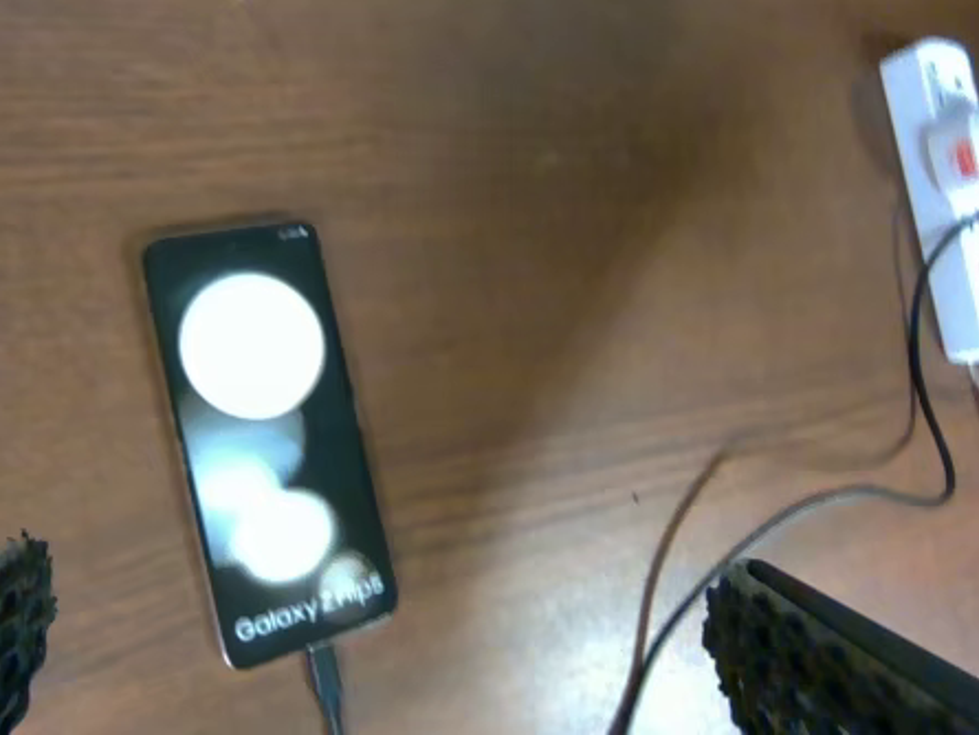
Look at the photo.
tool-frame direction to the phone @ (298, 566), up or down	Down.
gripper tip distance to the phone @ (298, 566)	193 millimeters.
